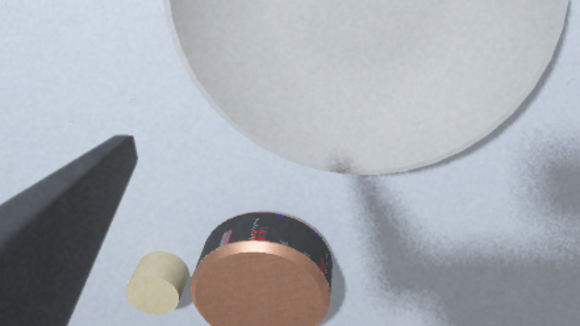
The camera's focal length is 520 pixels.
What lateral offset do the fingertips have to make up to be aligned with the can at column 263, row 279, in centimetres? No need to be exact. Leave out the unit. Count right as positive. -6
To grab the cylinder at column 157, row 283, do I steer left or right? left
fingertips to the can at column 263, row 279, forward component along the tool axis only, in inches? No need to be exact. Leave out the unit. 5
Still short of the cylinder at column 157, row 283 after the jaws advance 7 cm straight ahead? Yes
